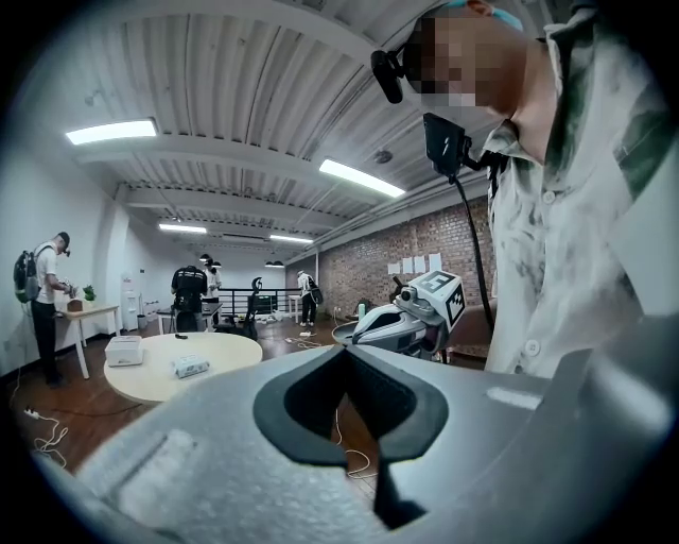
**Question:** So how far away from us is the surface at [321, 139] in this picture?
(1) 1.74 m (2) 1.17 m (3) 2.58 m (4) 3.83 m
**Answer:** (1) 1.74 m

**Question:** quick check: the surface at [245, 327] or the surface at [355, 205] closer to cam?
(1) the surface at [355, 205] (2) the surface at [245, 327]
**Answer:** (2) the surface at [245, 327]

**Question:** Please report the distance between the lens and the surface at [436, 261].
(1) 2.43 m (2) 3.57 m (3) 7.65 m (4) 5.22 m
**Answer:** (1) 2.43 m

